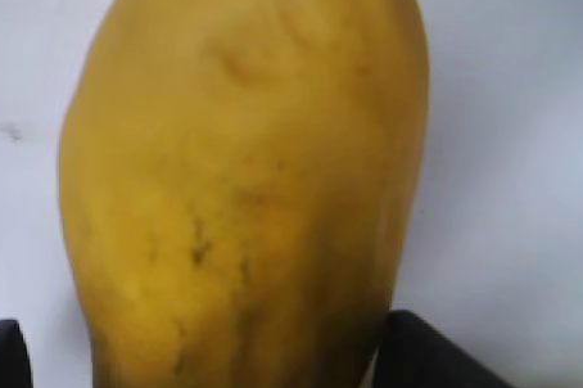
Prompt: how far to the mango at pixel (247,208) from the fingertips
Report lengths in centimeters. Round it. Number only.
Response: 4

